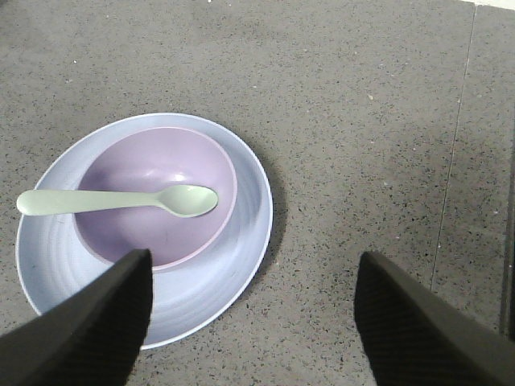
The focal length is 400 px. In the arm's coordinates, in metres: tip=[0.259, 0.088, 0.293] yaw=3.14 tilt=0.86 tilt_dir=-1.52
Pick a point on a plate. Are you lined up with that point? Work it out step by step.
Plate: pixel (197, 289)
Going straight down, the gripper lands at: (268, 350)
Error right in the picture ≈ -0.059 m
Error up in the picture ≈ 0.046 m
Picture right, in the arm's axes = (cos(yaw), sin(yaw)) = (cos(3.14), sin(3.14)) = (-1.000, 0.002)
Picture up, in the arm's axes = (-sin(yaw), cos(yaw)) = (-0.002, -1.000)
Move = error right · picture right + error up · picture up = -0.059 · (-1.000, 0.002) + 0.046 · (-0.002, -1.000) = (0.059, -0.046) m
Target = tip + move = (0.259, 0.088) + (0.059, -0.046) = (0.318, 0.042) m
Distance to move = √(0.059² + (-0.046)²) = 0.075 m
Lined up (within 0.02 m)? 0.075 ≥ 0.02, so no
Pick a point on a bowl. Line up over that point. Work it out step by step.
Bowl: pixel (156, 158)
Going straight down, the gripper lands at: (268, 350)
Error right in the picture ≈ -0.107 m
Error up in the picture ≈ 0.169 m
Picture right, in the arm's axes = (cos(yaw), sin(yaw)) = (cos(3.14), sin(3.14)) = (-1.000, 0.002)
Picture up, in the arm's axes = (-sin(yaw), cos(yaw)) = (-0.002, -1.000)
Move = error right · picture right + error up · picture up = -0.107 · (-1.000, 0.002) + 0.169 · (-0.002, -1.000) = (0.107, -0.169) m
Target = tip + move = (0.259, 0.088) + (0.107, -0.169) = (0.366, -0.081) m
Distance to move = √(0.107² + (-0.169)²) = 0.200 m
Already lined up (within 0.02 m)? 0.200 ≥ 0.02, so no
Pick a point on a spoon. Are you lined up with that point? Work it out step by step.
Spoon: pixel (183, 200)
Going straight down, the gripper lands at: (268, 350)
Error right in the picture ≈ -0.077 m
Error up in the picture ≈ 0.124 m
Picture right, in the arm's axes = (cos(yaw), sin(yaw)) = (cos(3.14), sin(3.14)) = (-1.000, 0.002)
Picture up, in the arm's axes = (-sin(yaw), cos(yaw)) = (-0.002, -1.000)
Move = error right · picture right + error up · picture up = -0.077 · (-1.000, 0.002) + 0.124 · (-0.002, -1.000) = (0.077, -0.124) m
Target = tip + move = (0.259, 0.088) + (0.077, -0.124) = (0.336, -0.036) m
Distance to move = √(0.077² + (-0.124)²) = 0.146 m
Lined up (within 0.02 m)? 0.146 ≥ 0.02, so no
